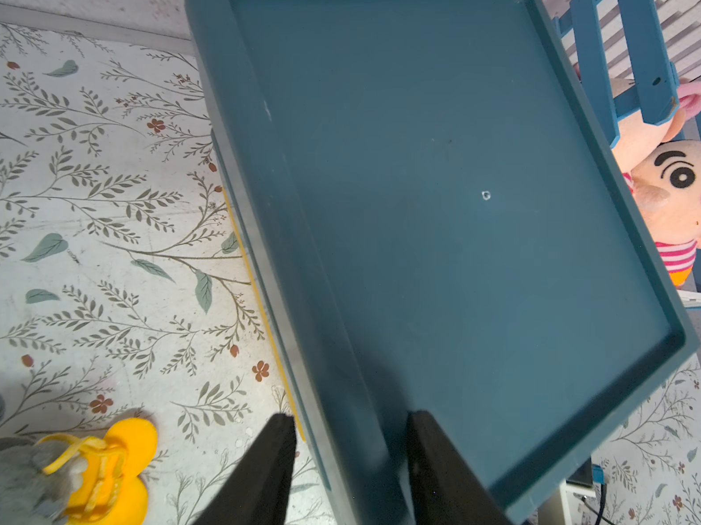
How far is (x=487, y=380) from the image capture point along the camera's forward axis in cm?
10.8

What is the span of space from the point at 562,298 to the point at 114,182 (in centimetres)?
36.2

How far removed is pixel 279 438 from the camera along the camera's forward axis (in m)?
0.085

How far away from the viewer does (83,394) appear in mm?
247

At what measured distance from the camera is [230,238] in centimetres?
30.6

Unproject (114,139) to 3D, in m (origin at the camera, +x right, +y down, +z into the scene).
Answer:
(-0.227, -0.112, 0.292)

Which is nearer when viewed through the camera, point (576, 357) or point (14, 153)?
point (576, 357)

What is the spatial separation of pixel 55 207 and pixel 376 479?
13.36 inches

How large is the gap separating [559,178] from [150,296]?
1.051ft

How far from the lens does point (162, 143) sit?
0.304 m

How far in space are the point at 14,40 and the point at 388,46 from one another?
386mm

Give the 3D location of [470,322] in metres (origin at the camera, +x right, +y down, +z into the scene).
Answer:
(0.045, 0.021, 0.111)

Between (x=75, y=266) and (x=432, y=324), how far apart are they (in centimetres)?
31.0

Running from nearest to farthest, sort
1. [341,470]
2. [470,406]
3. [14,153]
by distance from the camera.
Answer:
[341,470], [470,406], [14,153]

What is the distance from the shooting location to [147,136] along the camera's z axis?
0.989ft

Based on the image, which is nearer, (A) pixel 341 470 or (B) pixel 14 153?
(A) pixel 341 470

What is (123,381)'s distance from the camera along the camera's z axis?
0.841 ft

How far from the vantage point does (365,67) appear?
120 mm

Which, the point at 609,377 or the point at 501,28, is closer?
the point at 609,377

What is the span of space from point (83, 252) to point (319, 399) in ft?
0.959

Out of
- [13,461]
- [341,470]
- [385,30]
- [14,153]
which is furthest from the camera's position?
[14,153]

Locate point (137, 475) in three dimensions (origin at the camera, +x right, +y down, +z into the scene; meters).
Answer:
(-0.172, 0.163, 0.246)

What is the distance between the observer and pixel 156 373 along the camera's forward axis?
0.867 ft
